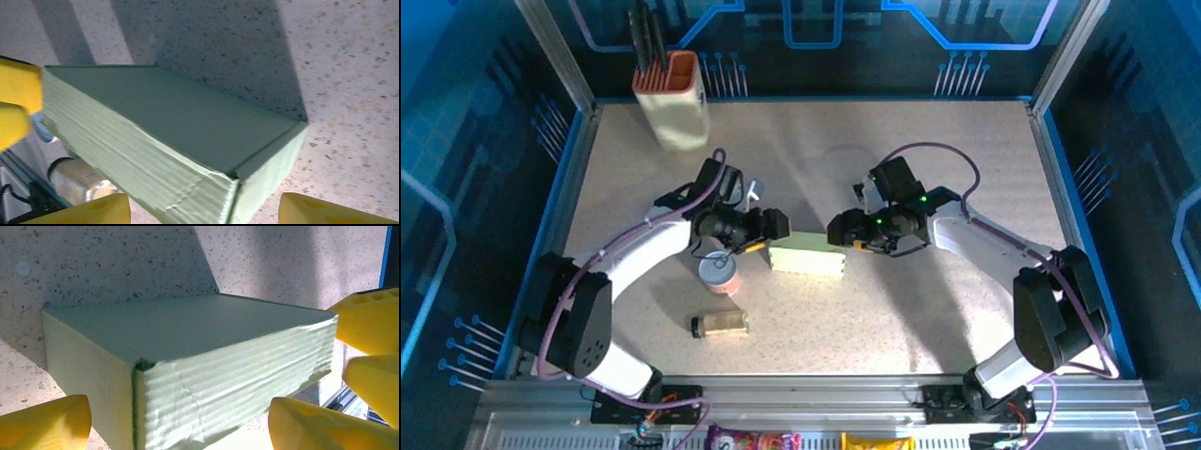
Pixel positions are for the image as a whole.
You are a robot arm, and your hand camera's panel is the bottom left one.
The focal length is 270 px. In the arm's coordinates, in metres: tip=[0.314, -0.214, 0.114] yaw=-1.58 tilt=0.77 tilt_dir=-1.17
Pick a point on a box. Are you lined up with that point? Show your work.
Box: at (189, 367)
Where the gripper would land if it went straight down: (178, 411)
Error right in the picture: about 0.005 m
Error up in the picture: about 0.014 m
Picture right, in the arm's axes = (cos(yaw), sin(yaw)) = (cos(-1.58), sin(-1.58)) = (-0.009, -1.000)
Picture up, in the arm's axes = (-sin(yaw), cos(yaw)) = (1.000, -0.009)
Move = error right * picture right + error up * picture up = 0.005 * (-0.009, -1.000) + 0.014 * (1.000, -0.009) = (0.014, -0.005) m
Target = tip + move = (0.314, -0.214) + (0.014, -0.005) = (0.328, -0.219) m
Length of the move = sqrt(0.014^2 + (-0.005)^2) = 0.015 m
Lined up (within 0.02 m)? 0.015 < 0.02, so yes
